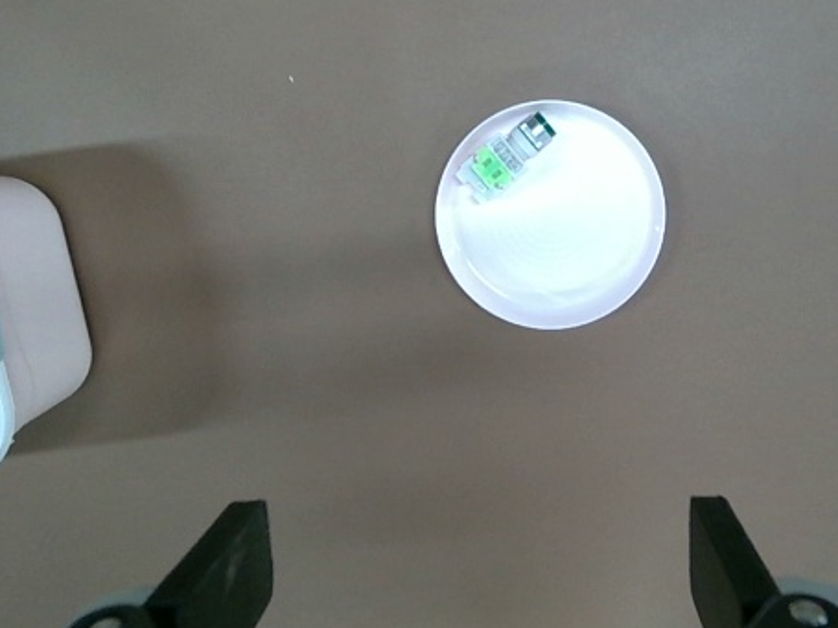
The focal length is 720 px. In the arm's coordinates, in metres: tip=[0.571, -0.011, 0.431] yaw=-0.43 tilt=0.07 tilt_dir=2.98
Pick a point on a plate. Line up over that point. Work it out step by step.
Plate: at (549, 255)
Where the gripper would land: (544, 255)
Error right in the image ~ 0.004 m
Error up in the image ~ 0.001 m
Image right, in the arm's axes = (cos(yaw), sin(yaw)) = (cos(-0.43), sin(-0.43)) = (0.909, -0.417)
Image up, in the arm's axes = (-sin(yaw), cos(yaw)) = (0.417, 0.909)
Move = error right * image right + error up * image up = 0.004 * (0.909, -0.417) + 0.001 * (0.417, 0.909) = (0.004, -0.001) m
Target = tip + move = (0.571, -0.011) + (0.004, -0.001) = (0.575, -0.012) m
Length of the move = sqrt(0.004**2 + (-0.001)**2) = 0.004 m
Lined up to begin with (within 0.02 m)? 0.004 < 0.02, so yes
